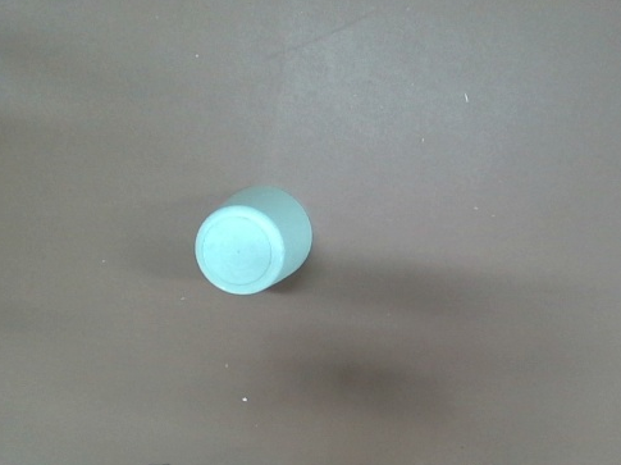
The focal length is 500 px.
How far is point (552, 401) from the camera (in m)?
0.415
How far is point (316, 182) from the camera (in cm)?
37.7
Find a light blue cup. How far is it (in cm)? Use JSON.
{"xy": [255, 240], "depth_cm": 30.5}
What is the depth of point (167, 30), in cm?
35.4
